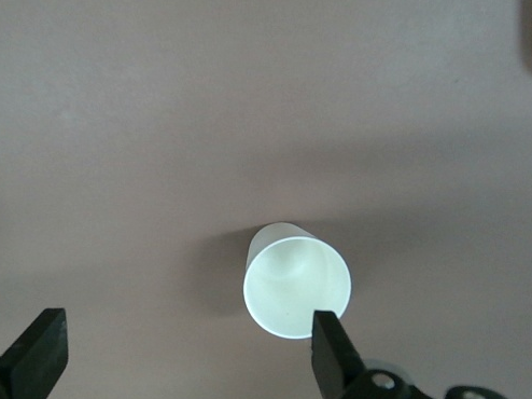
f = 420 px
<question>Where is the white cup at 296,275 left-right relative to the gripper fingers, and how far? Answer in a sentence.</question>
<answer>The off-center distance of the white cup at 296,275 from the gripper centerline is 8.4cm to the right.</answer>
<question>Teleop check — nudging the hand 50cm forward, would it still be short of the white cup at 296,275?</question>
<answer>no</answer>
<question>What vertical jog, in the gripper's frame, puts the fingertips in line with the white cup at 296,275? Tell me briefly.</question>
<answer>Move 4.7cm down.</answer>
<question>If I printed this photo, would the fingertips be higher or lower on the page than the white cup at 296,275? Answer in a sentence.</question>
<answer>The fingertips are lower in the photo.</answer>
